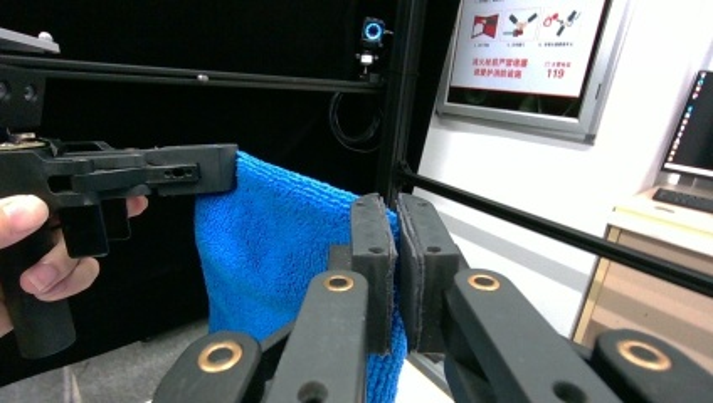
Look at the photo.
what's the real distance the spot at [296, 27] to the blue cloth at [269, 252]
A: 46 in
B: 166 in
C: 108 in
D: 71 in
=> A: 46 in
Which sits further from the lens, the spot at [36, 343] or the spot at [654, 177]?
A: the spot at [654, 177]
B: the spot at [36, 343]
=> A: the spot at [654, 177]
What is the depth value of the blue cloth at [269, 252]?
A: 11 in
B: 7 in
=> B: 7 in
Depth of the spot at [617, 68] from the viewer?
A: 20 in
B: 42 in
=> B: 42 in
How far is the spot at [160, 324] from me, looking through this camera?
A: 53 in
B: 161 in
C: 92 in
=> A: 53 in
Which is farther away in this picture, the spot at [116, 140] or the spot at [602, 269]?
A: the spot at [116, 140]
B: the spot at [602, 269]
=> B: the spot at [602, 269]
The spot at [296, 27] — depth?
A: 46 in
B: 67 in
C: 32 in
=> A: 46 in
